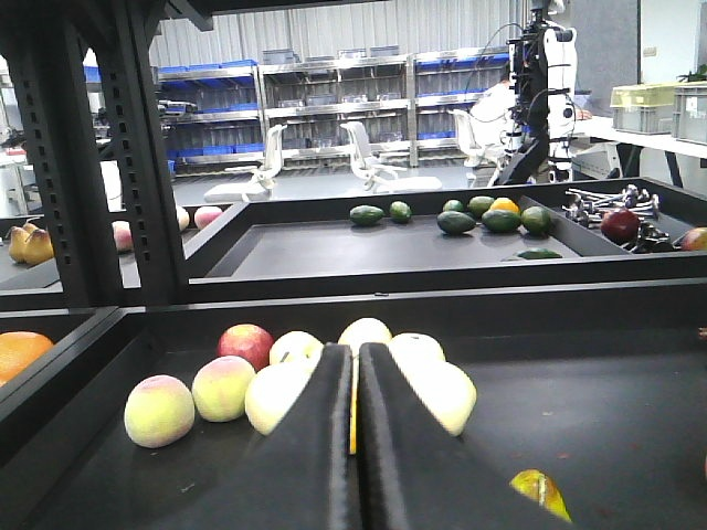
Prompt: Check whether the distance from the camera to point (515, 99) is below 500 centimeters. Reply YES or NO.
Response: YES.

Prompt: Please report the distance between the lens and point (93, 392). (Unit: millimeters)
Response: Roughly 693 millimeters.

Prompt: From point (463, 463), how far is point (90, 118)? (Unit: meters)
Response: Roughly 0.925 meters.

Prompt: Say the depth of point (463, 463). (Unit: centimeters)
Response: Roughly 7.4 centimeters.

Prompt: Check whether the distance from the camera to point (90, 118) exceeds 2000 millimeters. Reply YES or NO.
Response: NO.

